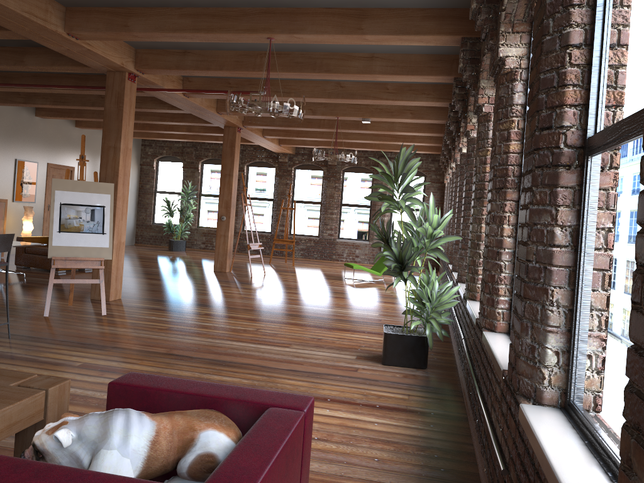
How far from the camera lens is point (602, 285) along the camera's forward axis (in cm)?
184

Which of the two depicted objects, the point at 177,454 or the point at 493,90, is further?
the point at 493,90

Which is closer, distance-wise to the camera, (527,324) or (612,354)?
(612,354)

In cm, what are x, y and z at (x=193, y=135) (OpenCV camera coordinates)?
(-348, -217, 1507)

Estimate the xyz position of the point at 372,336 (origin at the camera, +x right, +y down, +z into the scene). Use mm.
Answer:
(586, 1402, 6453)

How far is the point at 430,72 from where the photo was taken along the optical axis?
6700mm

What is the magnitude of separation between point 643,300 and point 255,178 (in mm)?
16136

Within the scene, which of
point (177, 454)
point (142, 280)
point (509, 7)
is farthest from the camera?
point (142, 280)

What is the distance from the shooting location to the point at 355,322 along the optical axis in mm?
7222

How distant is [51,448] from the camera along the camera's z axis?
6.03 ft

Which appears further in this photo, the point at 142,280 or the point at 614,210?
the point at 142,280

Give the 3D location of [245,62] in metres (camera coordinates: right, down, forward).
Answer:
(-0.98, -1.96, 7.14)

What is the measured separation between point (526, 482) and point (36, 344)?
14.9ft

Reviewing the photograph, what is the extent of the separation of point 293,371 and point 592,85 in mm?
3507

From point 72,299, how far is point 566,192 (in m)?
6.42

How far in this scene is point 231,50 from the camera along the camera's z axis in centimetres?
717

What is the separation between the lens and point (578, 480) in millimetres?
1533

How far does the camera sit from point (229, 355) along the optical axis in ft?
17.0

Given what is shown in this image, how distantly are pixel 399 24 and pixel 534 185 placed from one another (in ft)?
11.4

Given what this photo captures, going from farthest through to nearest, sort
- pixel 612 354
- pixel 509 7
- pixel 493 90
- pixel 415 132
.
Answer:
pixel 415 132 → pixel 493 90 → pixel 509 7 → pixel 612 354

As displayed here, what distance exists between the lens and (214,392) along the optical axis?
2321 mm

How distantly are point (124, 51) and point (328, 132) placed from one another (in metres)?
6.34

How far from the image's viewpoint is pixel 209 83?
8.78 metres
